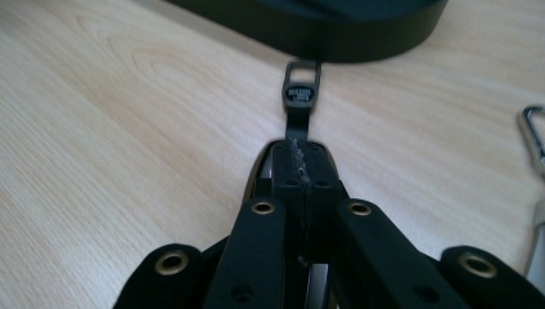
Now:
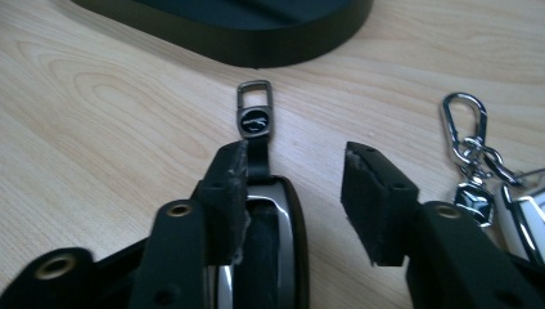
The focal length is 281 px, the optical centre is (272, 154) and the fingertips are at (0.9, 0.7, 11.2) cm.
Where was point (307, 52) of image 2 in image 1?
[375, 52]
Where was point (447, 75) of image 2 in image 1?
[522, 89]
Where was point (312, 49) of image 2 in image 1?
[380, 50]
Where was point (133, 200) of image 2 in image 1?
[188, 175]
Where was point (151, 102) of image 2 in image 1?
[211, 83]
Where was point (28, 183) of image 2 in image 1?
[77, 147]
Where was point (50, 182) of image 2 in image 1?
[101, 148]
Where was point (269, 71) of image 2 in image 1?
[335, 67]
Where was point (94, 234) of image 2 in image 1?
[144, 206]
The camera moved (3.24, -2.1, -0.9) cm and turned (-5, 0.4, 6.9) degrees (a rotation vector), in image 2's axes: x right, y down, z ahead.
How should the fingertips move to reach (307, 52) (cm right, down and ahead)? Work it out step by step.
In image 1: (375, 52)
Lens distortion: small
Corrected for the turn = (375, 52) rotated by (5, -0.4, -6.9) degrees = (362, 11)
Disparity in x = 362 - 307 = 55 px
Pixels from centre = 362 - 272 = 90 px
Depth = (focal length * move right - pixels from centre * move ahead) / disparity = (281 * 3.24 - 90 * (-0.9)) / 55 = (910.44 - (-81)) / 55 = 991.44 / 55 = 18.0 cm
Right of the camera = (x - centre x) * depth / focal length = (307 - 272) * 18.0 / 281 = 2.2 cm
Down from the camera = (y - centre y) * depth / focal length = (52 - 154) * 18.0 / 281 = -6.5 cm
From the fingertips = (right, down, depth) - fingertips = (2.2, -6.5, 18.0) - (0.9, 0.7, 11.2) = (1.3, -7.2, 6.8) cm
Is that point where the fingertips would close? no
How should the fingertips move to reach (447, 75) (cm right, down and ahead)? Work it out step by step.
In image 1: (522, 89)
Lens distortion: small
Corrected for the turn = (522, 89) rotated by (5, -0.4, -6.9) degrees = (514, 33)
Disparity in x = 514 - 447 = 67 px
Pixels from centre = 514 - 272 = 242 px
Depth = (focal length * move right - pixels from centre * move ahead) / disparity = (281 * 3.24 - 242 * (-0.9)) / 67 = (910.44 - (-217.8)) / 67 = 1128.24 / 67 = 16.8 cm
Right of the camera ~ 10.6 cm
Down from the camera ~ -4.8 cm
From the fingertips = (right, down, depth) - fingertips = (10.6, -4.8, 16.8) - (0.9, 0.7, 11.2) = (9.7, -5.5, 5.6) cm
Is that point where the fingertips would close? no
